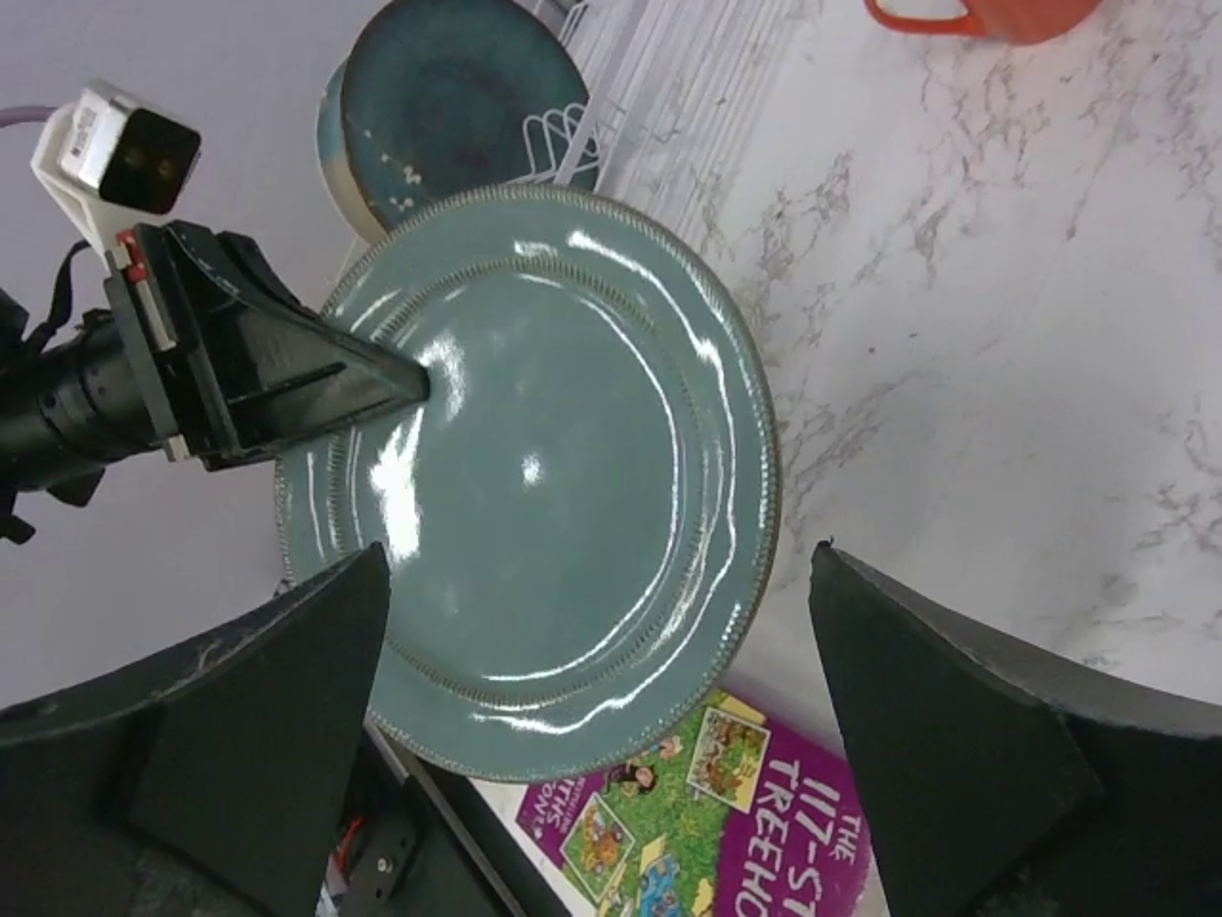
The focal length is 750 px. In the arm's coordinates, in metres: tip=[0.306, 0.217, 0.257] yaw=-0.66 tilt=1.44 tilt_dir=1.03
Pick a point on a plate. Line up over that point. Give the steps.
Plate: at (556, 459)
Spot straight below the gripper: (992, 726)
Gap right in the picture ≈ -0.079 m
Gap up in the picture ≈ 0.083 m
Picture right, in the arm's axes = (cos(yaw), sin(yaw)) = (cos(-0.66), sin(-0.66)) = (0.790, -0.613)
Picture up, in the arm's axes = (-sin(yaw), cos(yaw)) = (0.613, 0.790)
Move = gap right × picture right + gap up × picture up = -0.079 × (0.790, -0.613) + 0.083 × (0.613, 0.790) = (-0.012, 0.114) m
Target = tip + move = (0.306, 0.217) + (-0.012, 0.114) = (0.294, 0.331) m
Length of the move = √((-0.012)² + 0.114²) = 0.115 m
Lined up to begin with (within 0.02 m)? 0.115 ≥ 0.02, so no
